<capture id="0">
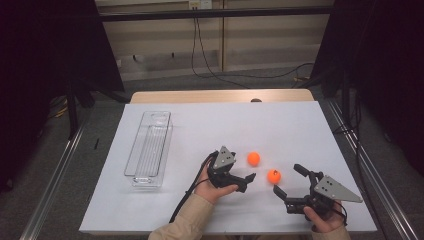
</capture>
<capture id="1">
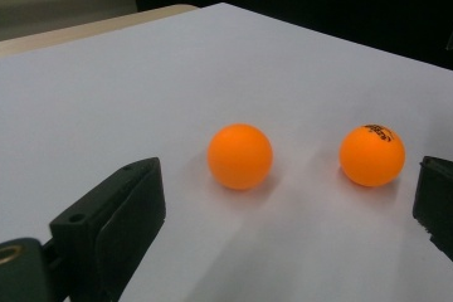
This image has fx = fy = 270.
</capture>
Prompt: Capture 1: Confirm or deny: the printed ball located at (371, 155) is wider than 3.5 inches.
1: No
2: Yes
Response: 1

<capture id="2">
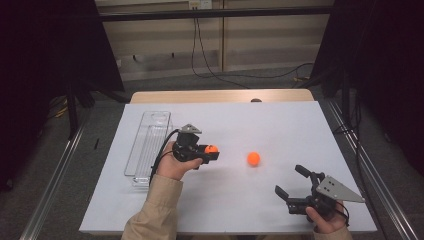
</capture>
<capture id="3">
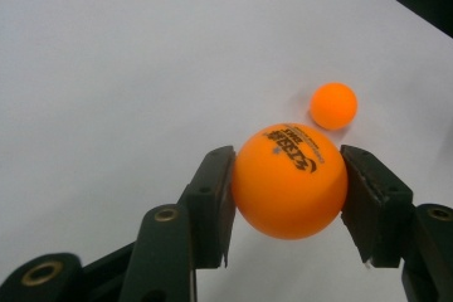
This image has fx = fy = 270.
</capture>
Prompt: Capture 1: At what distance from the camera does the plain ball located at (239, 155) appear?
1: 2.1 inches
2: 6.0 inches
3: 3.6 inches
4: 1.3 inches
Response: 2

